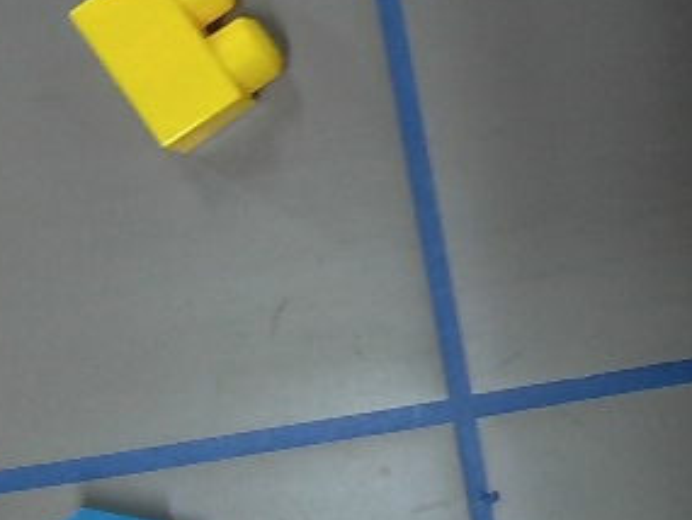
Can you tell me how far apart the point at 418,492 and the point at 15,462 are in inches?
6.75

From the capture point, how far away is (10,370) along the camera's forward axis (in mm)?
498

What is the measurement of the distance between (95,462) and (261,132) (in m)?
0.157

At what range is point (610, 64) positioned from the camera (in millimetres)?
456

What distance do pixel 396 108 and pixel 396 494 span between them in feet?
0.532

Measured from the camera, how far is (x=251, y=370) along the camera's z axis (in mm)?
484

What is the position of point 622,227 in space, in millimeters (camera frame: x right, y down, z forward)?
(114, -14, 458)

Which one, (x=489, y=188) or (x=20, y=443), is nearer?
(x=489, y=188)

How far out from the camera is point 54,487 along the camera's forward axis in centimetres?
49.8

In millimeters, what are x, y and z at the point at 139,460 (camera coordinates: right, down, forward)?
(-87, 85, 492)

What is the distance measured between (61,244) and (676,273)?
256 mm

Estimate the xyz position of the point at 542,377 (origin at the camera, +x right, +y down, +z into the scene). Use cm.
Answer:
(8.2, 4.9, 46.6)

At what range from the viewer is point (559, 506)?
0.467m

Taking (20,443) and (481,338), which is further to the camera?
(20,443)

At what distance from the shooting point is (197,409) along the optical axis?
48.8cm

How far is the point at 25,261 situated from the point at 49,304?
2.1 cm

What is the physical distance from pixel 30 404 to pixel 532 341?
21.4cm

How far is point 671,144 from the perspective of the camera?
1.488 ft

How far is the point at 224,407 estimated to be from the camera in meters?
0.486

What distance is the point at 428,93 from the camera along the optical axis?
1.533 feet
